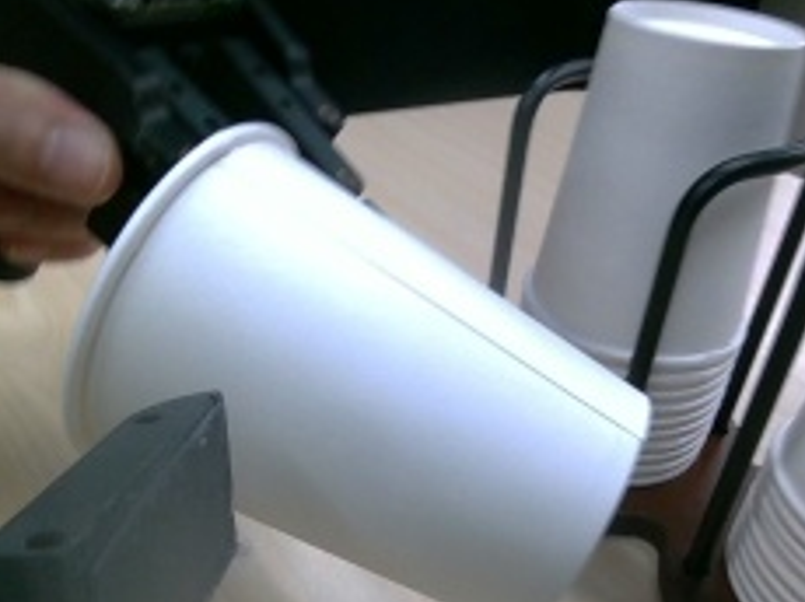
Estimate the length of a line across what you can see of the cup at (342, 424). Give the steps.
Actual span ≈ 6.2 cm
Endpoints: (295, 535), (422, 242)
Span in the image = √((422 - 295)² + (535 - 242)²) = 319 px
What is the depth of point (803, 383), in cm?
34.5
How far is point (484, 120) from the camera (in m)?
0.59
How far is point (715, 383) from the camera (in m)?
0.24
